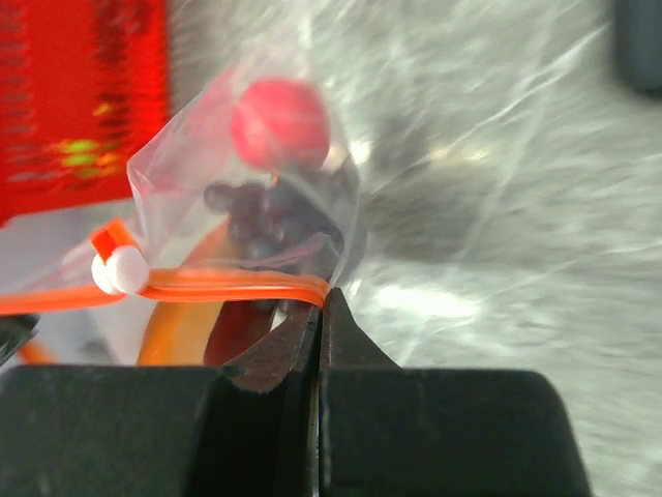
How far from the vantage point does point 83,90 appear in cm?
45.7

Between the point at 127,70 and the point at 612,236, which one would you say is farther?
the point at 127,70

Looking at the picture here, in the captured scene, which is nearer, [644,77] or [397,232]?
[644,77]

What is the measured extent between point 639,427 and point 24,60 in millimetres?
661

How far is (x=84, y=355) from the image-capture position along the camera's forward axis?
0.791m

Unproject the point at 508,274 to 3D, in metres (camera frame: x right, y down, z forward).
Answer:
(0.157, 0.026, 0.375)

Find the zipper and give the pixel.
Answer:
(228,284)

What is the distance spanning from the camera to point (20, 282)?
2.215 ft

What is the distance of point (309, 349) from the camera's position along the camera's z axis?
0.295ft

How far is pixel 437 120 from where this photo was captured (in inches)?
15.37

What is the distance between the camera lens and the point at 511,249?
14.61 inches

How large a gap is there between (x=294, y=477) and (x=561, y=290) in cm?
34.7

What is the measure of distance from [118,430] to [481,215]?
15.09 inches

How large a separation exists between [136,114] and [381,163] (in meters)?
0.334

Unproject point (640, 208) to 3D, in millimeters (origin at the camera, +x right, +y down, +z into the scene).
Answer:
(240, -30, 318)

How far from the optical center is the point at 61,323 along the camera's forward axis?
2.475ft

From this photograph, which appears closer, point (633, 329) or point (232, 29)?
point (633, 329)

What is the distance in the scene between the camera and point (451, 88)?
1.246 ft
